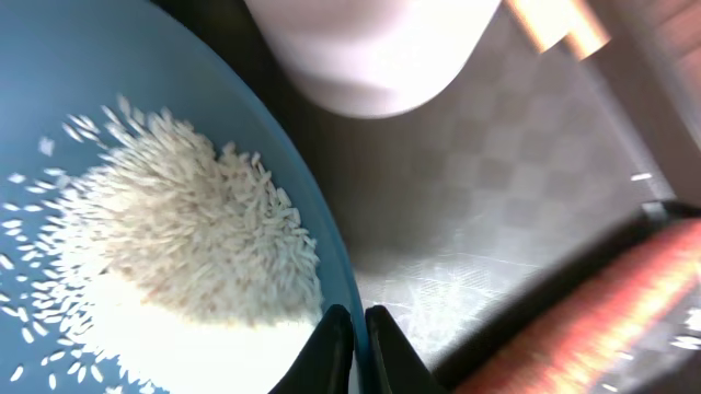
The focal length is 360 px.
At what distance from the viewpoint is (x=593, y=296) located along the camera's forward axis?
0.123 metres

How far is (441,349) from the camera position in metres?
0.142

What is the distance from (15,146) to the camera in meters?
0.119

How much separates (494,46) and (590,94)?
39 millimetres

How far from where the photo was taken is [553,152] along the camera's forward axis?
0.130m

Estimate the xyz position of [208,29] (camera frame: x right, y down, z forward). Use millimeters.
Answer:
(-53, -62, 129)

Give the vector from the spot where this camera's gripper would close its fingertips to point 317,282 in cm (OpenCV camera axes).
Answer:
(-1.1, -0.5, 2.5)

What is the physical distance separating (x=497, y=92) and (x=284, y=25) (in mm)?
79

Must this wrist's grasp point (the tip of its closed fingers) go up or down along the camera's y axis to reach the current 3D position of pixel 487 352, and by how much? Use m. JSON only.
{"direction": "down", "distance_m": 0.028}

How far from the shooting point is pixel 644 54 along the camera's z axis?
113mm

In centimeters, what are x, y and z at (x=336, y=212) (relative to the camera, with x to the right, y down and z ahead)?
(-0.6, 0.6, 13.6)

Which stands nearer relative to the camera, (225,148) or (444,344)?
(225,148)

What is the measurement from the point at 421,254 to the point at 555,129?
0.220 ft

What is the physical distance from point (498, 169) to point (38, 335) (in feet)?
0.606

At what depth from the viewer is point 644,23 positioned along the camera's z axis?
111mm

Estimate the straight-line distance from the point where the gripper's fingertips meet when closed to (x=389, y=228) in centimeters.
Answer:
4.9

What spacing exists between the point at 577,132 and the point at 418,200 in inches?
2.45

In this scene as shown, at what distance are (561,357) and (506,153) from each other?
0.072 metres

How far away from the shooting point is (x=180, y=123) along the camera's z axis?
11.8 cm

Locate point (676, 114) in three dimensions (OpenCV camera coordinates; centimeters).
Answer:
(10.5, -2.7, 11.5)

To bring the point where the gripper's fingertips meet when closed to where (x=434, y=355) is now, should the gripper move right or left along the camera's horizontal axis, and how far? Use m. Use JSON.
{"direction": "right", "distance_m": 0.034}

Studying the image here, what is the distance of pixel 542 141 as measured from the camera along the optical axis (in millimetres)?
129

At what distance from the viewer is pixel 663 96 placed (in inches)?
4.52
